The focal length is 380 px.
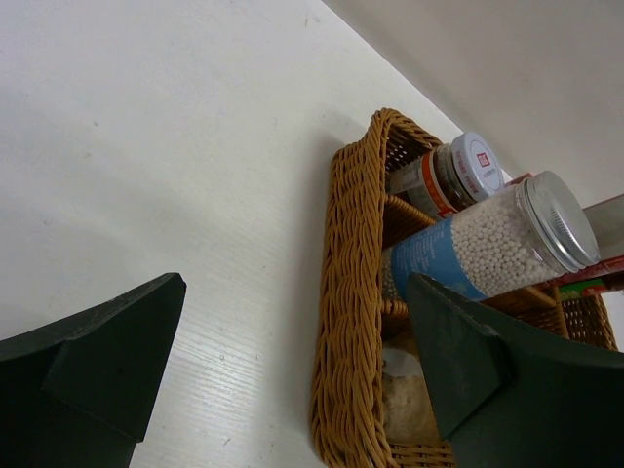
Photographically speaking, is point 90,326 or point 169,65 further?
point 169,65

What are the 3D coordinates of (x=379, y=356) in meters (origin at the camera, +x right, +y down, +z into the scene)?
(0.043, 0.067, 0.219)

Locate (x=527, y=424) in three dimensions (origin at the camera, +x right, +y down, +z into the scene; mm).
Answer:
(41, 34, 68)

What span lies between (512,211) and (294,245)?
0.490 feet

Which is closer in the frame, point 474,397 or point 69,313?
point 474,397

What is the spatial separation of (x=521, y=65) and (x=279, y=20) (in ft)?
1.117

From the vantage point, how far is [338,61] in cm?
43.2

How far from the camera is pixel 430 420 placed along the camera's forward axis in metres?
0.273

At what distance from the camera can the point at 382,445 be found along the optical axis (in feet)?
0.647

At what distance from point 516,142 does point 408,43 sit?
0.244 metres

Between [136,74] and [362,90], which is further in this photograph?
[362,90]

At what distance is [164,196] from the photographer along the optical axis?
0.243 meters

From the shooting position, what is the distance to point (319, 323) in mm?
274

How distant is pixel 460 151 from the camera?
0.951ft

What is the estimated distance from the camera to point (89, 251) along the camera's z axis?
0.673 feet

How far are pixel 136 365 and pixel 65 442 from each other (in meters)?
0.032

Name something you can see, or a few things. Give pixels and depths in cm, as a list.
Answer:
- white-lidded jar [460, 174]: 28.9 cm
- bead jar [507, 239]: 21.0 cm

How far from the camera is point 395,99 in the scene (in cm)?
47.7
